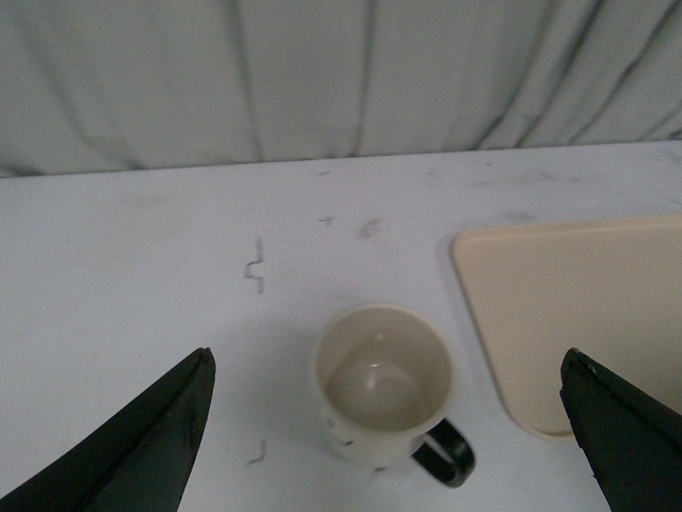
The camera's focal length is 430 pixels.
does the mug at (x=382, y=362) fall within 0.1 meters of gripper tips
no

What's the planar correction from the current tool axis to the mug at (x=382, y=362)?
right 0.026 meters; down 0.182 meters

